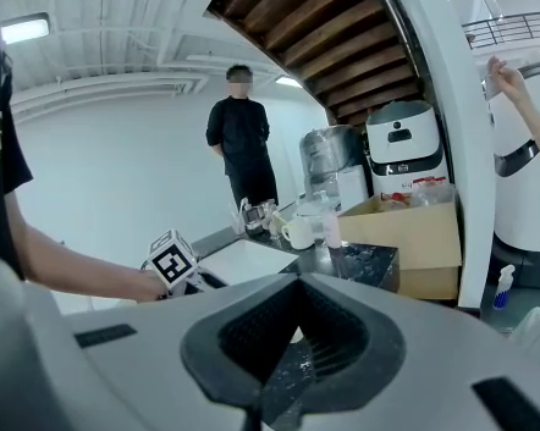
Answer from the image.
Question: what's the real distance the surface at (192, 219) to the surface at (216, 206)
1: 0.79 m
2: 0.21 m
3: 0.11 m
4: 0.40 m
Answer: 4

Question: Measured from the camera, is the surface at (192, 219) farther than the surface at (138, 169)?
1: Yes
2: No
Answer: 1

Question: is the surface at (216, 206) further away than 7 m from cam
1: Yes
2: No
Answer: 2

